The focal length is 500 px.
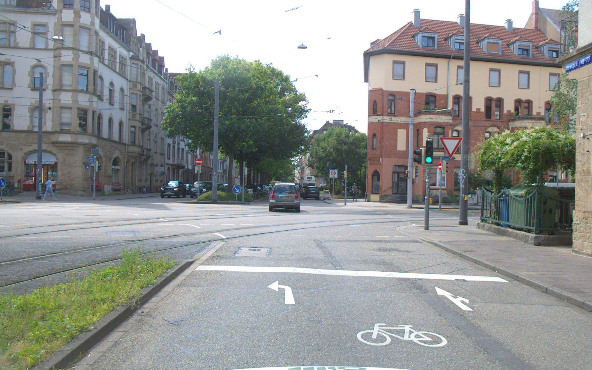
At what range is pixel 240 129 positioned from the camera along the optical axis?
43018mm

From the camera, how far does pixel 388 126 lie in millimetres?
49788

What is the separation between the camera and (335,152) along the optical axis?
242 ft

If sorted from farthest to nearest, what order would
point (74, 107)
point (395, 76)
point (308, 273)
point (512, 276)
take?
point (395, 76)
point (74, 107)
point (512, 276)
point (308, 273)

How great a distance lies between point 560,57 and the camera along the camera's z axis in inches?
488

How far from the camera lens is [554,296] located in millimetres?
7573

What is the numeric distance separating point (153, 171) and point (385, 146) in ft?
114

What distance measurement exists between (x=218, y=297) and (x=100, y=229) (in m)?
9.93

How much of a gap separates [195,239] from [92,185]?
38.6m

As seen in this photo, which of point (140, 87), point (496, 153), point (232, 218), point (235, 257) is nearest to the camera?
point (235, 257)

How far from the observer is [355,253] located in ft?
37.4

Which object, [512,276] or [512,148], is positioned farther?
[512,148]

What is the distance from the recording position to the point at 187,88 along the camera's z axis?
147 feet

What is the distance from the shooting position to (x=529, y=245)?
1312cm

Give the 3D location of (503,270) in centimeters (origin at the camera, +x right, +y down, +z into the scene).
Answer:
(392, 163, 965)

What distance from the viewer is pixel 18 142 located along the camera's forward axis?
44.4 m

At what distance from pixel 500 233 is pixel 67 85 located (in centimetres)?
4098

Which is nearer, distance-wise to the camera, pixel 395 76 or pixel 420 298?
pixel 420 298

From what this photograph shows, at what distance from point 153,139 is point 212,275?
63.4 meters

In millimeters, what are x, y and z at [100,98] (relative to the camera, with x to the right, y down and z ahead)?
(-19906, -7895, 49617)

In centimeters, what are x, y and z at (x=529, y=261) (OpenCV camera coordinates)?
(477, 159, 1036)

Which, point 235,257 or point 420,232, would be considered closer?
point 235,257

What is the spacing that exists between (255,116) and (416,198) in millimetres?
17666
